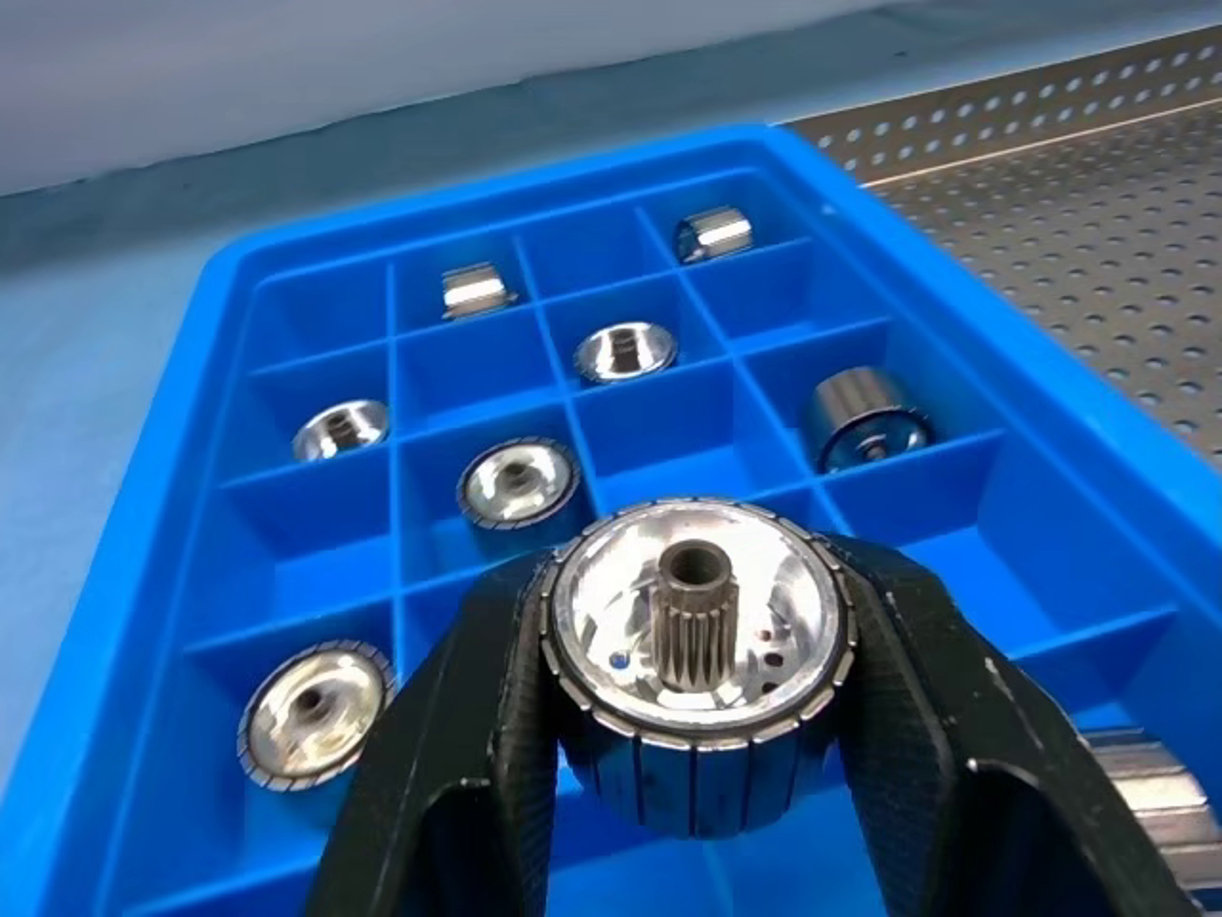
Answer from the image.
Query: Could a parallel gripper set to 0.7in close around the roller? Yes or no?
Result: No
